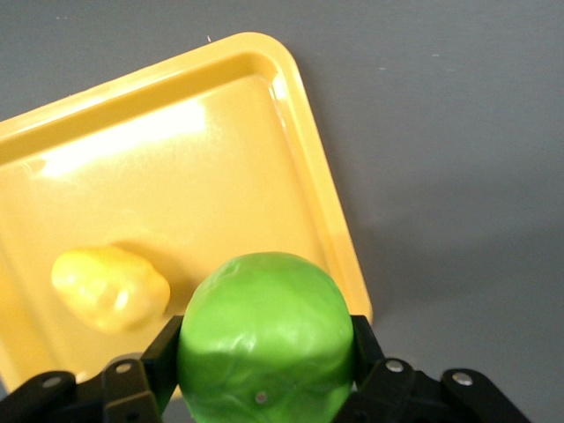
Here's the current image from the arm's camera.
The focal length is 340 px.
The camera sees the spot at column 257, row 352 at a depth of 0.110 m.
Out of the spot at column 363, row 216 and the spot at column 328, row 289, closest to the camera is the spot at column 328, row 289.
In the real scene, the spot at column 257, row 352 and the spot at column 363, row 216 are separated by 0.204 m, point to point.
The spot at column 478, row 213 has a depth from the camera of 0.292 m.
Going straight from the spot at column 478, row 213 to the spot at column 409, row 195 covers 0.063 m.
